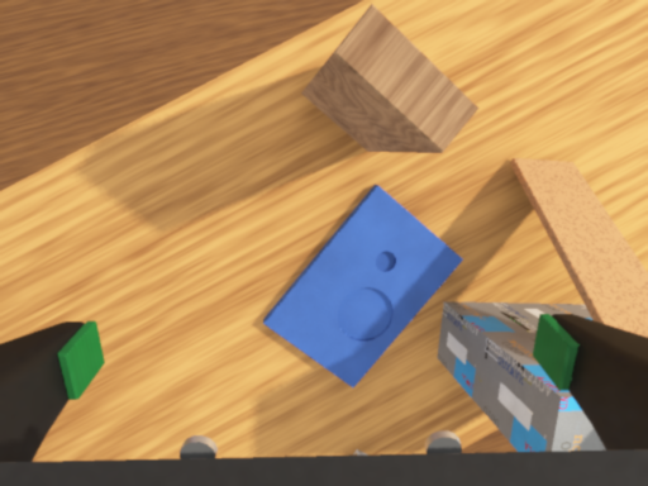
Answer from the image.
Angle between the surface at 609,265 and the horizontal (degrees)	53
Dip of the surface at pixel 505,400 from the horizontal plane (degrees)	90
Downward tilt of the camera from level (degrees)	76
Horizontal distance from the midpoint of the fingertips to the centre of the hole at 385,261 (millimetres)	71
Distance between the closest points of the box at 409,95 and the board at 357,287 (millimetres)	21
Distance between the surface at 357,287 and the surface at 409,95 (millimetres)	155
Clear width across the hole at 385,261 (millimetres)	14
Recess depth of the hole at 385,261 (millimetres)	4
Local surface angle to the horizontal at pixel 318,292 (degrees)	0
